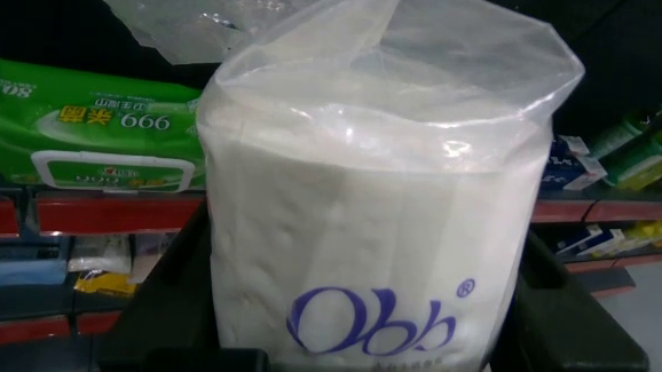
camera range gap the point at column 15, row 310 over the point at column 181, row 86 = 28.0 centimeters
the point at column 73, row 37 to the point at column 181, row 86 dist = 24.5 centimeters
the point at column 44, row 290 vs the point at column 73, row 37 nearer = The point at column 73, row 37
the point at column 644, row 140 vs the point at column 61, row 121 nearer camera = The point at column 61, row 121
3D distance between the point at column 50, row 326 and the point at column 61, row 121 = 54.3 centimeters
the point at column 50, row 326 range from camera = 62.6 centimeters
